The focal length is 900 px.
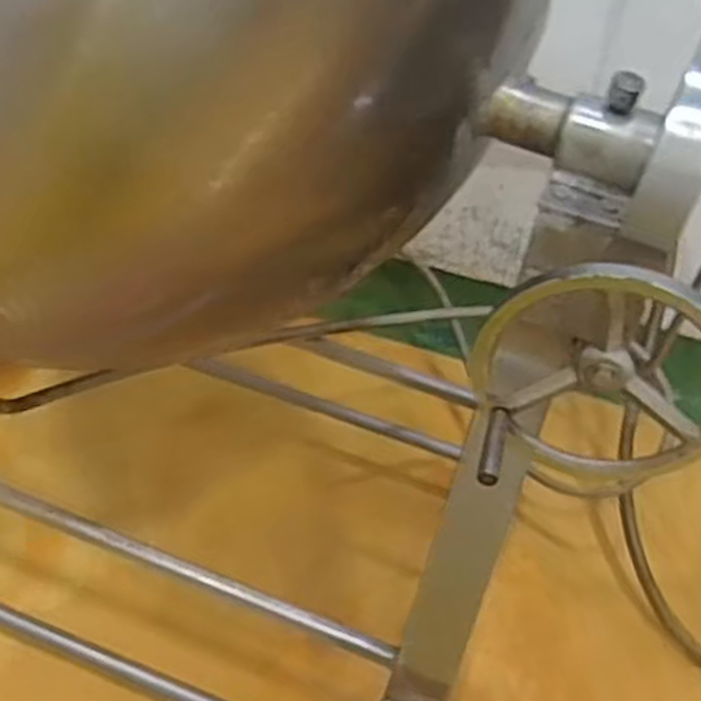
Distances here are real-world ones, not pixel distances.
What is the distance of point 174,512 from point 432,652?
3.974 feet

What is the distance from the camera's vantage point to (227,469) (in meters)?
2.148

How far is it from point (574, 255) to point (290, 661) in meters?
1.133

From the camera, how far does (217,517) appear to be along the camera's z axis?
216.3 centimetres

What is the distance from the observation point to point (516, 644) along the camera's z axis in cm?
184.6

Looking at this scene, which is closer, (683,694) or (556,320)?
(556,320)

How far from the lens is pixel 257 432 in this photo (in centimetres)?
212.0

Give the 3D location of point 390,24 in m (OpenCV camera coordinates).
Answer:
(0.034, -0.286, 0.820)

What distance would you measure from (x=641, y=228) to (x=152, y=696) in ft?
3.826

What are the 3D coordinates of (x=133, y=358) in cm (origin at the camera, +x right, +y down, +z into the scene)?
(-29.2, 1.3, 120.1)

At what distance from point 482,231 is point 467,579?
49.71 inches

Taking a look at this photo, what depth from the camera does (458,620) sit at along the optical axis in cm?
109.2

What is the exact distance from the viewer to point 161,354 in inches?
47.29

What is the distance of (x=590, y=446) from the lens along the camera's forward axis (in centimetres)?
217.7

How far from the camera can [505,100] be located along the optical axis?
0.876 metres

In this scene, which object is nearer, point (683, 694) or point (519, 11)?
point (519, 11)

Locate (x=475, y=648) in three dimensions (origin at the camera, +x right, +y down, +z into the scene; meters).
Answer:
(0.240, 0.579, 1.727)

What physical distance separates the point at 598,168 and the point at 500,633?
1148 mm

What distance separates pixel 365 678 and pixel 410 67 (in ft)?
4.108

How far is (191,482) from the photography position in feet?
7.090
